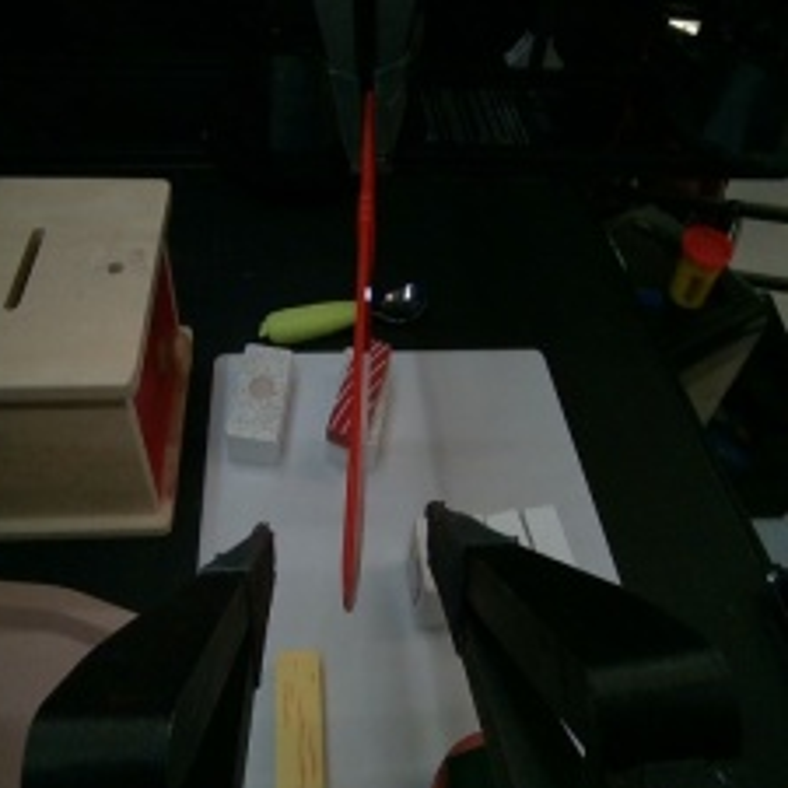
Operator: With the camera held level facing north, which way from centre lies the smaller white block at pixel x=260, y=401, east or west?
Robot: West.
Operator: To slide the smaller white block at pixel x=260, y=401 toward the centre of the photo, which side of it should you push on, right or left?
Robot: Left.
